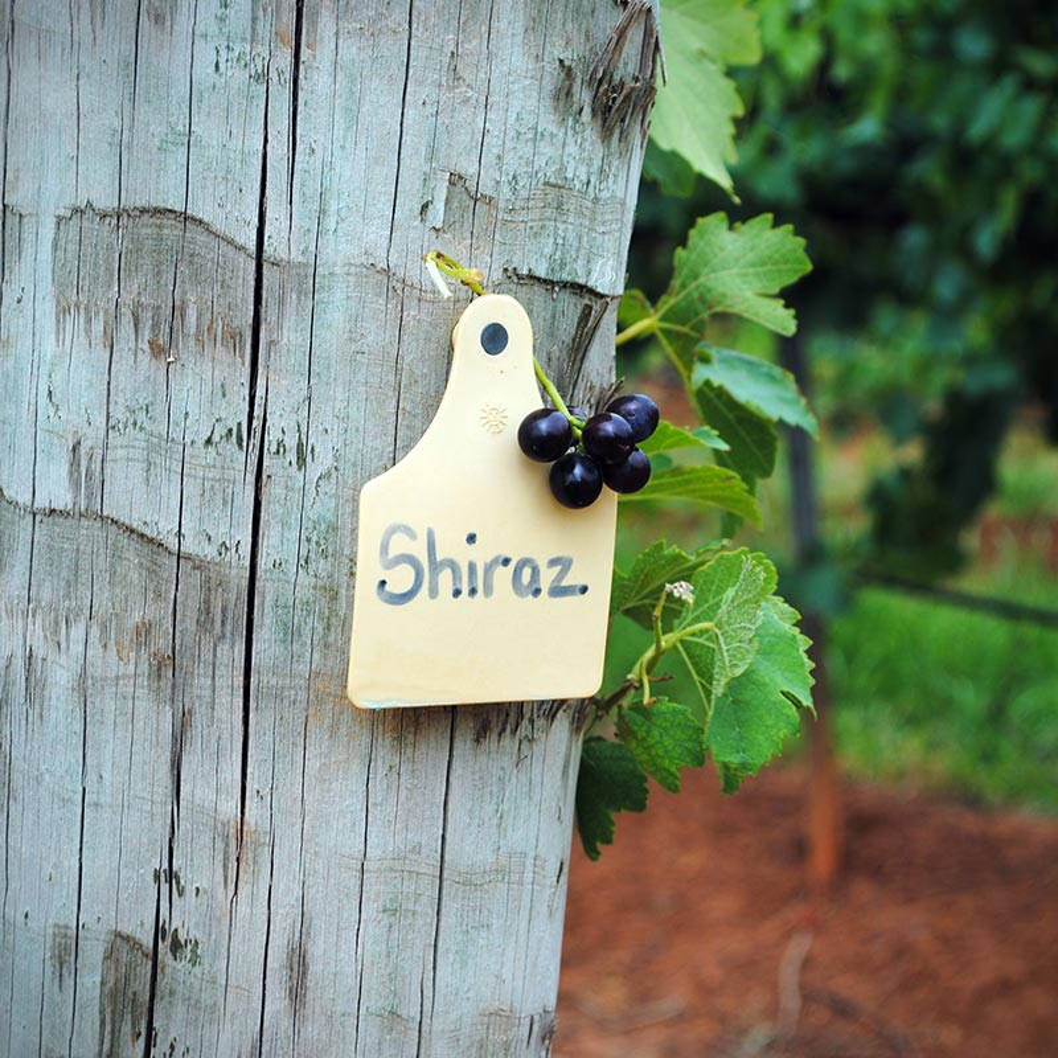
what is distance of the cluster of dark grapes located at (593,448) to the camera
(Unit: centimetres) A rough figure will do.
54 centimetres
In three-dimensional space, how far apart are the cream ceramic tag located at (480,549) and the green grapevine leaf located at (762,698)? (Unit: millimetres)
96 millimetres
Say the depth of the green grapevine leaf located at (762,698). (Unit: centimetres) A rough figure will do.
57 centimetres
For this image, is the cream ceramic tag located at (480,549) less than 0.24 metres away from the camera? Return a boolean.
false
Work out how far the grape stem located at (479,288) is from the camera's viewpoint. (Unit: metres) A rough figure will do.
0.54 metres
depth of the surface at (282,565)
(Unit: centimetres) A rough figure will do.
54 centimetres
